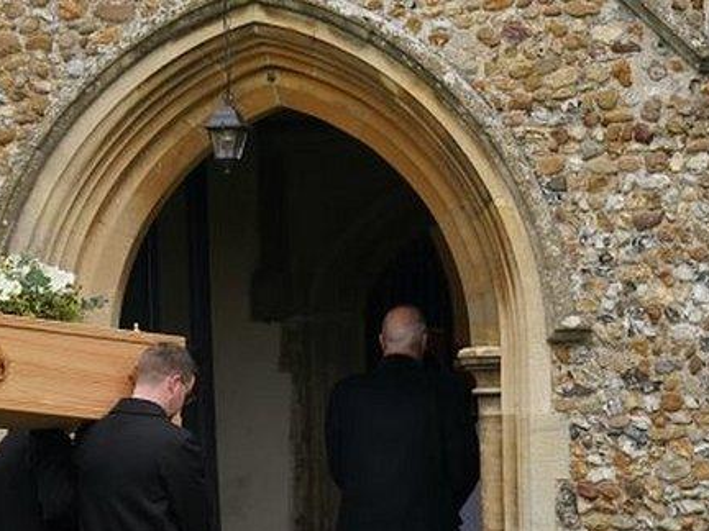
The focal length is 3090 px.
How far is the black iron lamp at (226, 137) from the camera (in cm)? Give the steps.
Edges: (220, 103), (237, 164)
Real size ≈ 24.1 cm
Size in the image = √((237 − 220)² + (164 − 103)²) = 63 px
Depth = focal length × real size ÷ size in the image = 3090 × 24.1 ÷ 63 = 1182.0 cm
